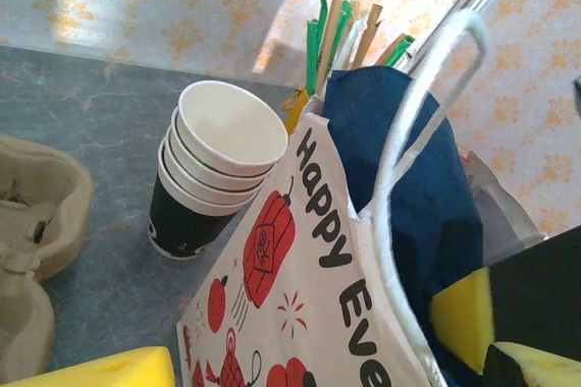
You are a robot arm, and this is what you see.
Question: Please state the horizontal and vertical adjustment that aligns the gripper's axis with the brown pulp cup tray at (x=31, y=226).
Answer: Left 23.2 centimeters, down 7.0 centimeters

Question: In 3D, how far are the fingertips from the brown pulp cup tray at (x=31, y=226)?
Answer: ~31.7 centimeters

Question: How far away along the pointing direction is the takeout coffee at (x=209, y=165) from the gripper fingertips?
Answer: ~20.0 centimeters

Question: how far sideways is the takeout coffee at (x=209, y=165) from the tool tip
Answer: Left 8.3 centimeters

